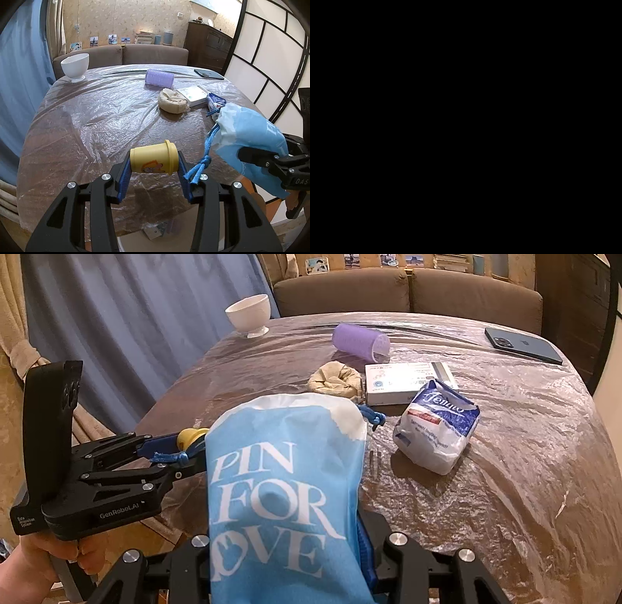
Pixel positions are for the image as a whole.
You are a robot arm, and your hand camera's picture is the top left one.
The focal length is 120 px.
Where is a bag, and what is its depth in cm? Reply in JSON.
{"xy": [250, 139], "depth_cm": 8.6}
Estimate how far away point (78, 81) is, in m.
0.27
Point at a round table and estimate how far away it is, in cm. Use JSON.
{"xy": [87, 126], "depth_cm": 17.7}
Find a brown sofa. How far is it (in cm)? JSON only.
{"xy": [155, 54], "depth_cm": 140.5}
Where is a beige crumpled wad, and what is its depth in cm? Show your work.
Pixel: (172, 102)
Edge pixels: (158, 96), (186, 107)
Apparent span = √((186 − 158)² + (107 − 96)²) = 30 px
Actual span ≈ 5.7 cm
Distance = focal length × actual span / apparent span = 120 × 5.7 / 30 = 22.8 cm
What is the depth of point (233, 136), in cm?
9.2
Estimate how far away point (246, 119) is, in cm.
9.3
